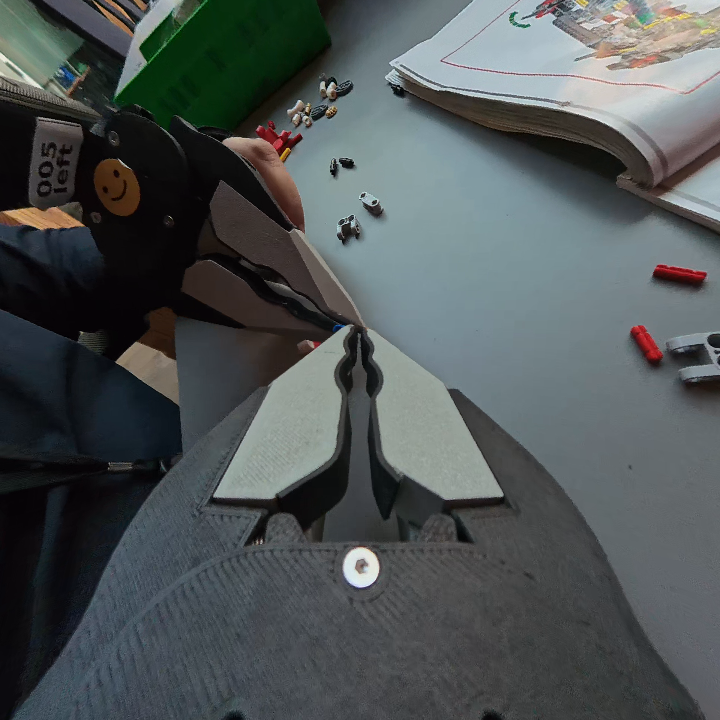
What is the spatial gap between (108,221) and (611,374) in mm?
249

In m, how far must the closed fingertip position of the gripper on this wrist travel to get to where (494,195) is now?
0.123

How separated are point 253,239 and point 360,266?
83mm

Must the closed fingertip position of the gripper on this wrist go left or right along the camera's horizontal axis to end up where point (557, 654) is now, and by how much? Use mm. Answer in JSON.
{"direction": "right", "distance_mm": 27}

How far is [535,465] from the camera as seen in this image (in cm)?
7.2

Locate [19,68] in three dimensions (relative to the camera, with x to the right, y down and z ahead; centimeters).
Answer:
(-403.3, -345.2, 357.6)

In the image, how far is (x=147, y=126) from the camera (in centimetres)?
13.9

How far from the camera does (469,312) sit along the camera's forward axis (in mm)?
163

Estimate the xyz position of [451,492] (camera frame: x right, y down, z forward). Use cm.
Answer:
(2.0, 2.9, 6.5)

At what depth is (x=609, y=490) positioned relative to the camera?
0.111m

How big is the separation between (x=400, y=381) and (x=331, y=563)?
0.191 feet

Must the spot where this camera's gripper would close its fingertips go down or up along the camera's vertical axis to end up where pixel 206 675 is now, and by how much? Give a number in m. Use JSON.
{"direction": "down", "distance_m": 0.055}

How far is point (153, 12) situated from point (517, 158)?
1.594m

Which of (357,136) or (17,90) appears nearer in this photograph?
(17,90)

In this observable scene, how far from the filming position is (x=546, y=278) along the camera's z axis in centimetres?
15.1

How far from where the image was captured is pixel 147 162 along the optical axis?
144 millimetres

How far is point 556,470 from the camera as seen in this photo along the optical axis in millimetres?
120

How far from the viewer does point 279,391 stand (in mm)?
94

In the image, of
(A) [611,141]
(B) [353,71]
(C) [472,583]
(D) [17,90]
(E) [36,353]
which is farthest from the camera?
(B) [353,71]

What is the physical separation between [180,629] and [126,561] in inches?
0.77

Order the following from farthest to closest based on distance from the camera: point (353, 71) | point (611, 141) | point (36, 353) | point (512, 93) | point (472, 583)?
point (353, 71) → point (36, 353) → point (512, 93) → point (611, 141) → point (472, 583)

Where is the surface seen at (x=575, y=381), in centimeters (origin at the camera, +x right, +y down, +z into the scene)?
(9.2, 0.9, 12.9)

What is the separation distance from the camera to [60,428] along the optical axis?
0.227 meters

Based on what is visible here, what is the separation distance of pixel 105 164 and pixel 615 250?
247mm

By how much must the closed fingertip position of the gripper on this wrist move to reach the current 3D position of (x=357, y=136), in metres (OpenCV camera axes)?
(-0.002, -0.193, 0.127)

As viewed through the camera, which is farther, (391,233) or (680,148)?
(391,233)
